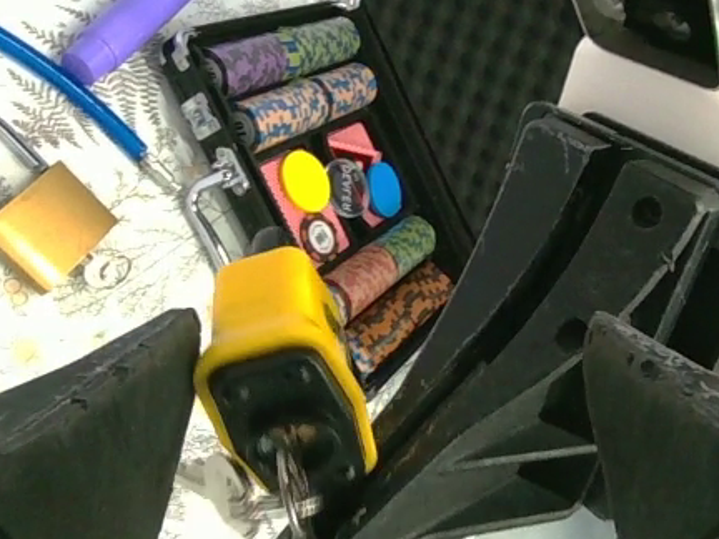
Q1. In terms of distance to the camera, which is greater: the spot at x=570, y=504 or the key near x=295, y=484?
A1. That would be the spot at x=570, y=504.

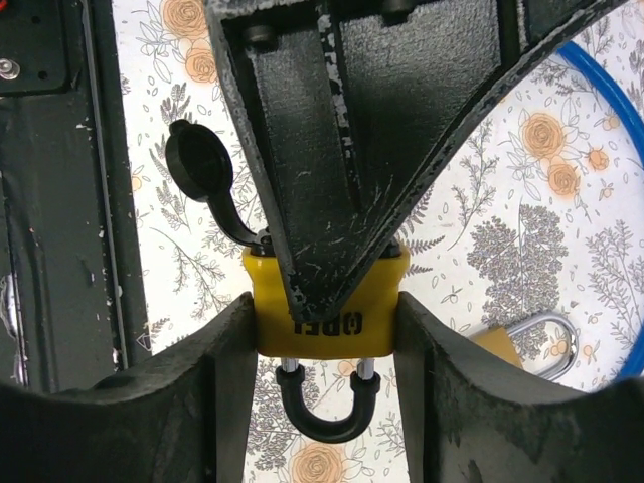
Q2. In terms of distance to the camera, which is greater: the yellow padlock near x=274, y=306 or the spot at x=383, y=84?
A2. That would be the yellow padlock near x=274, y=306.

